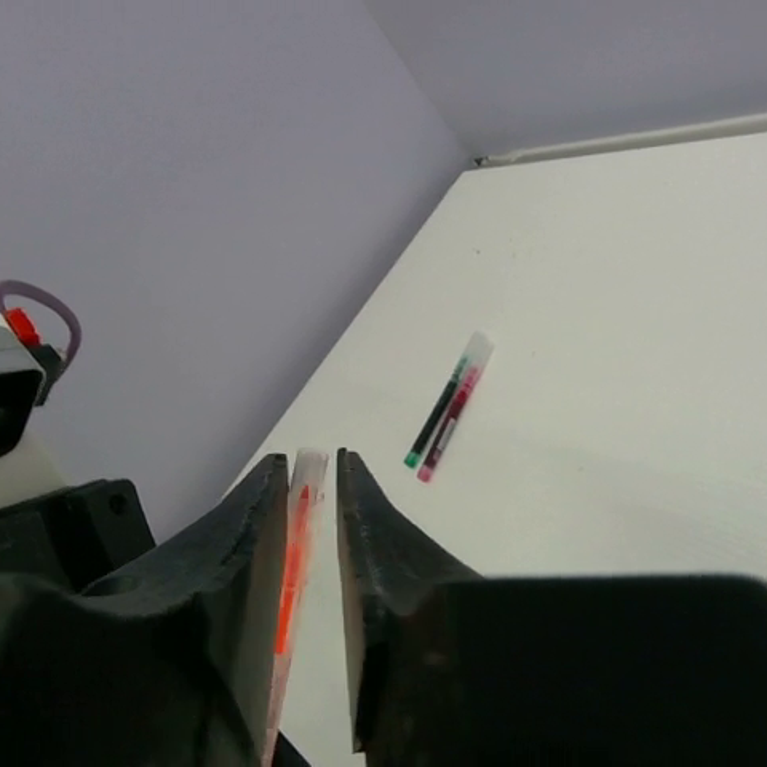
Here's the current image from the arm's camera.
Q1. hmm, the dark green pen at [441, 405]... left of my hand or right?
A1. My answer: right.

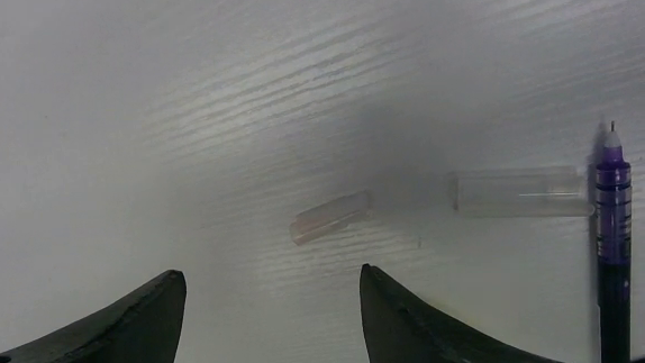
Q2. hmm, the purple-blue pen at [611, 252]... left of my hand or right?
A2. My answer: right.

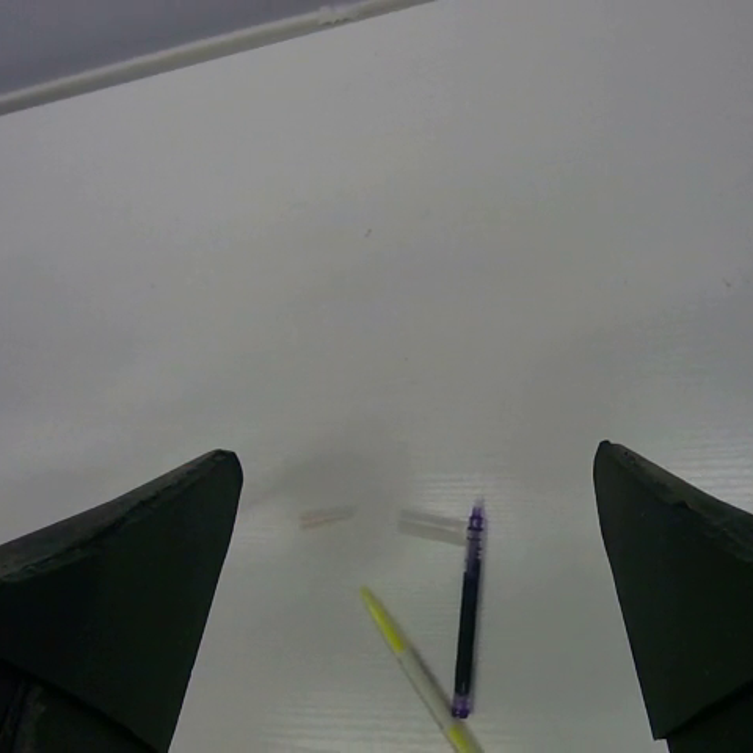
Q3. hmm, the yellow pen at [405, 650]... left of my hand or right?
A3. My answer: left.

